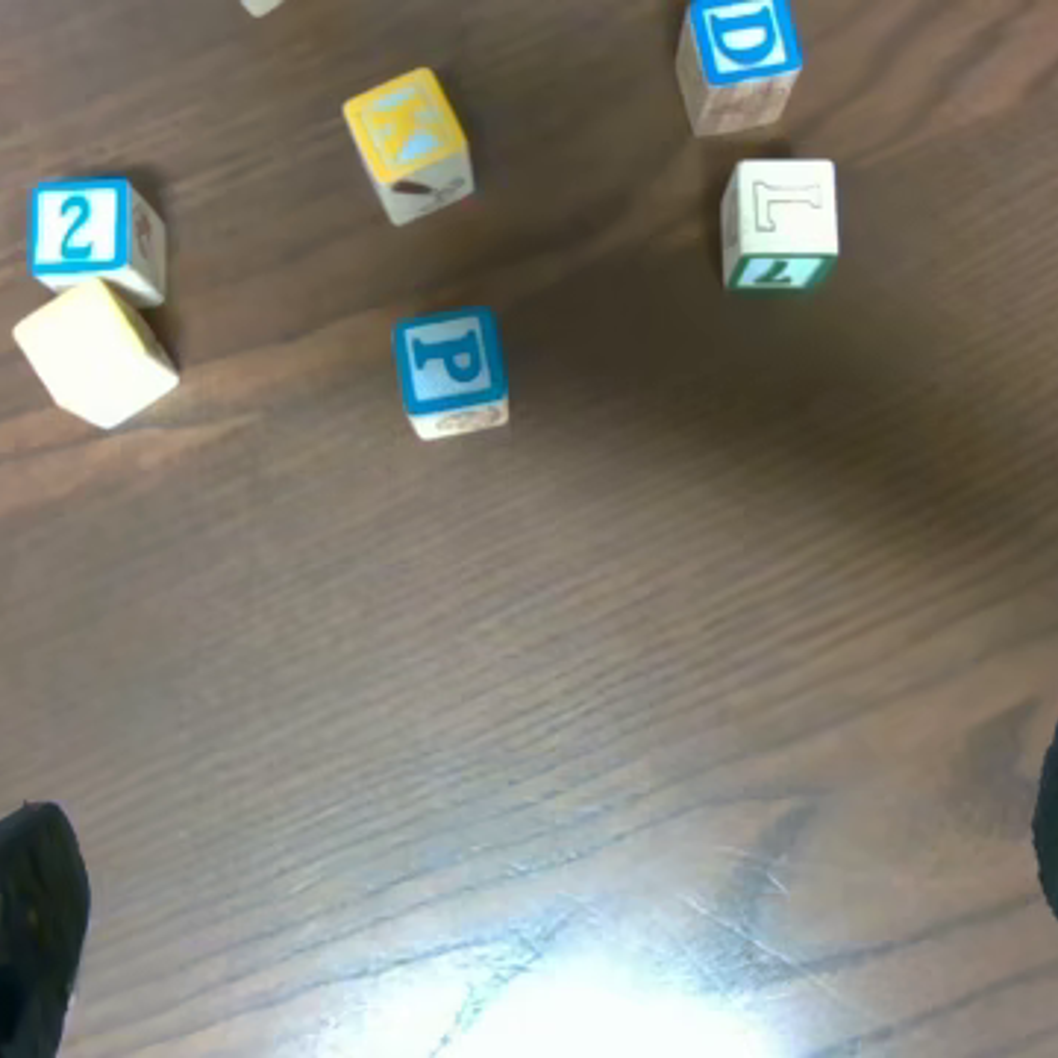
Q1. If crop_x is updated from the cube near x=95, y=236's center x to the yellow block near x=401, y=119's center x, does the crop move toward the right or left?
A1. Right.

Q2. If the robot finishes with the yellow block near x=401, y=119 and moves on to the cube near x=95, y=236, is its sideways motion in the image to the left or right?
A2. Left.

